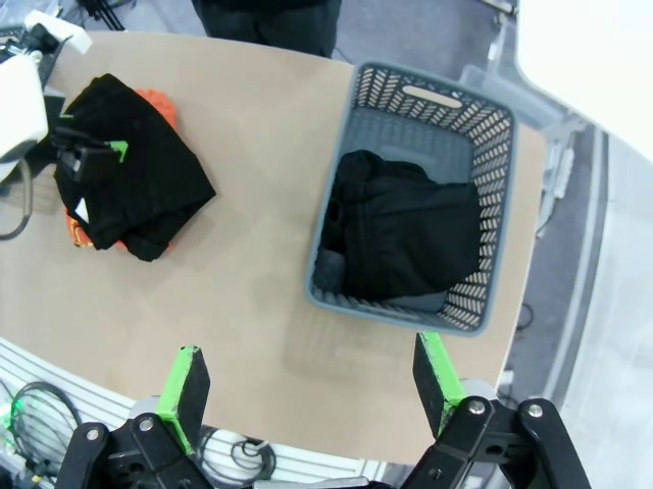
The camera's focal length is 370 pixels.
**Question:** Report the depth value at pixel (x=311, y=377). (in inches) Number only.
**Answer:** 20.5

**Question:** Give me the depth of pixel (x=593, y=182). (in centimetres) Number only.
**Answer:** 149.8

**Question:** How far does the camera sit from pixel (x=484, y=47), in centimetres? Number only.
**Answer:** 148.1

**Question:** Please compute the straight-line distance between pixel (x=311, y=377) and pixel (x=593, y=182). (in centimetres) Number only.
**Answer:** 176.0

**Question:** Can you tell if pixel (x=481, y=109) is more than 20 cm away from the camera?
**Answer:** Yes.

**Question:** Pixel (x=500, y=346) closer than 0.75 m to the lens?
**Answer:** Yes.

